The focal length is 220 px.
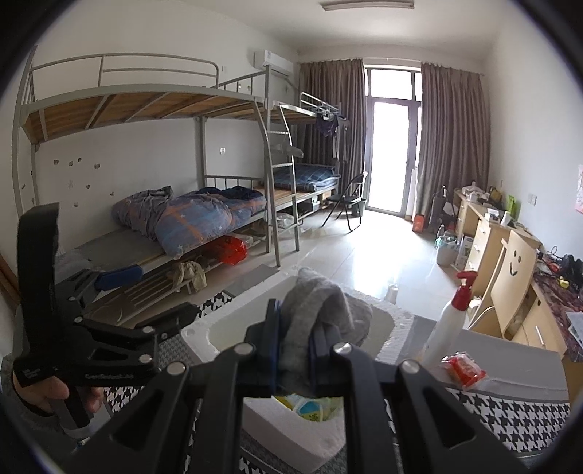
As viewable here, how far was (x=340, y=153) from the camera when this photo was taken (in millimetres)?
3367

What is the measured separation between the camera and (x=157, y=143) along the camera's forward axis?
1803 mm

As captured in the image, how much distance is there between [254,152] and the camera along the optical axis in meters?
3.09

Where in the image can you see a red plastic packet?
(462,370)

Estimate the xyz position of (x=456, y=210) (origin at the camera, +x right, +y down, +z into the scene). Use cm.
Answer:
(218.2, -50.3, 234.8)

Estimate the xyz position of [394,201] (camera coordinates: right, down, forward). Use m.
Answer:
(1.755, -0.801, 3.507)

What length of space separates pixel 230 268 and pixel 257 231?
2.218ft

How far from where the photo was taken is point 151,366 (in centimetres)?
9.1

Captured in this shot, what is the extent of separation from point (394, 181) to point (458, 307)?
145.66 inches

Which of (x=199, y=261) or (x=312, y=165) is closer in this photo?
(x=199, y=261)

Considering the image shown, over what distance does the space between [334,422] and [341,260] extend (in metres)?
2.16

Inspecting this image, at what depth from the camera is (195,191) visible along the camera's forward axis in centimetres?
233.4

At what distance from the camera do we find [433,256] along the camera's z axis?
229.4 centimetres

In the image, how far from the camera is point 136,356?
0.308 ft

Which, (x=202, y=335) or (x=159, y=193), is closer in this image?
(x=202, y=335)

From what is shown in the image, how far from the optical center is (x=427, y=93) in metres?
2.35

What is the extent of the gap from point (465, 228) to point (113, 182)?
3.62 m

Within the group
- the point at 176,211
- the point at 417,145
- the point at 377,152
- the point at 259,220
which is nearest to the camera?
the point at 176,211
